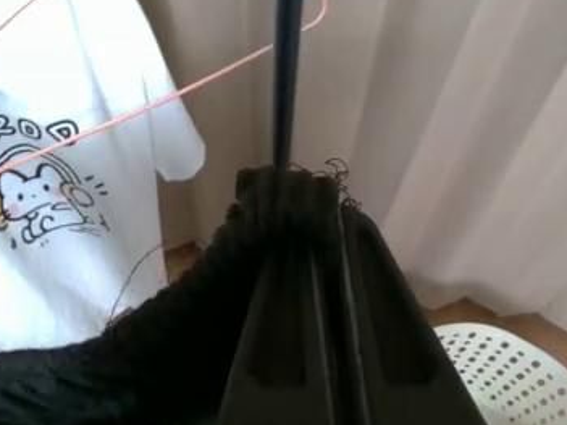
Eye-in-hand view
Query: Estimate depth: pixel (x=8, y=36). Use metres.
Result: 0.54 metres
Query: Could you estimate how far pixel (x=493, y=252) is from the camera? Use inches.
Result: 47 inches
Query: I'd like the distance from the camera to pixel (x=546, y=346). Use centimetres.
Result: 139 centimetres
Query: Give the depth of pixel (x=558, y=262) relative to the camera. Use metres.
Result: 1.17 metres
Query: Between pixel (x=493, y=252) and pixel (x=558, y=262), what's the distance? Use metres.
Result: 0.14 metres
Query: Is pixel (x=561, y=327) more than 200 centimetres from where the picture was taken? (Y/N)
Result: N
